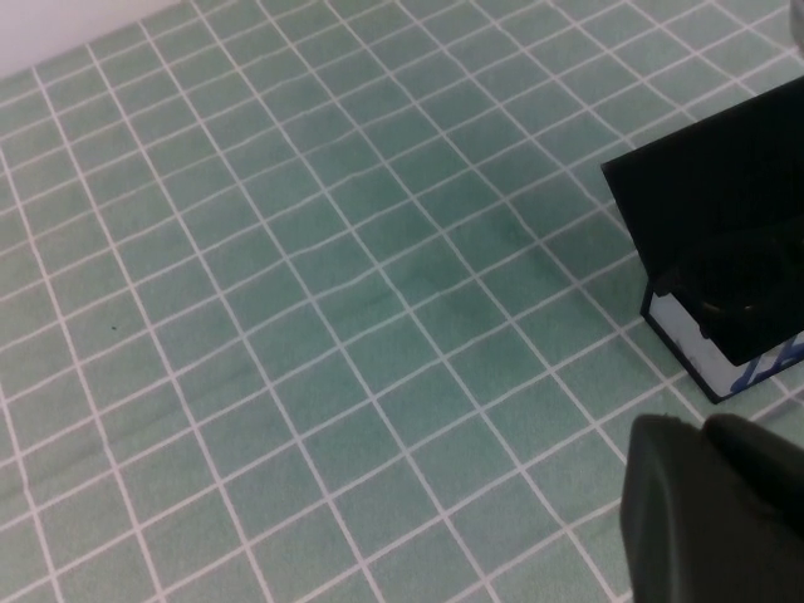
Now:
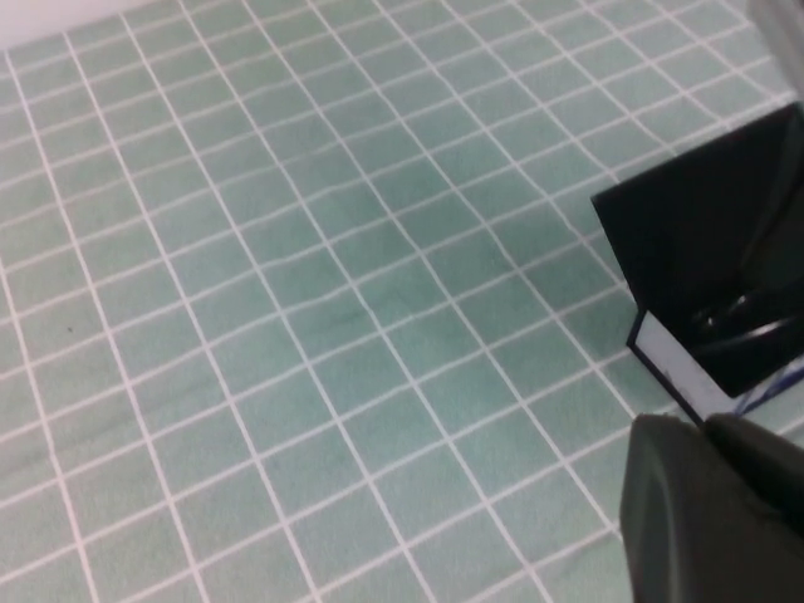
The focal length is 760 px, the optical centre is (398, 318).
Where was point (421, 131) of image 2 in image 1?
[436, 112]
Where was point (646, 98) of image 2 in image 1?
[658, 62]
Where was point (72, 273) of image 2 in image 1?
[112, 274]
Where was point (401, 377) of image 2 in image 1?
[431, 353]
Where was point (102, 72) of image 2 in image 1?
[126, 79]
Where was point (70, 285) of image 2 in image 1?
[111, 286]
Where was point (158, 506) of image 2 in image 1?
[209, 489]
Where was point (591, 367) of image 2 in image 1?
[616, 331]
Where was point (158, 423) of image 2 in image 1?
[203, 411]
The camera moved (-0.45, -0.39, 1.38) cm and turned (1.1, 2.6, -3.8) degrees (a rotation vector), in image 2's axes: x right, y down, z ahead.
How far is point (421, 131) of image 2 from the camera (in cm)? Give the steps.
Same point in image 1: (436, 112)
Lens distortion: small
Without the rotation = (436, 112) rotated by (-1.1, -2.6, 3.8) degrees = (414, 130)
Shift in x = 414 - 421 = -7 px, too small to triangulate
Estimated depth ≈ 54.3 cm
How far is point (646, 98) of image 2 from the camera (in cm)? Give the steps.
Same point in image 1: (658, 62)
Lens distortion: small
Without the rotation = (658, 62) rotated by (-1.1, -2.6, 3.8) degrees = (634, 98)
Shift in x = 634 - 646 = -12 px
Pixels from centre = 634 - 398 = 236 px
Depth = (focal length × move right - pixels from centre × move ahead) / shift = (760 × (-0.45) - 236 × 1.38) / (-12) = (-342 - 325.68) / (-12) = -667.68 / (-12) = 55.6 cm
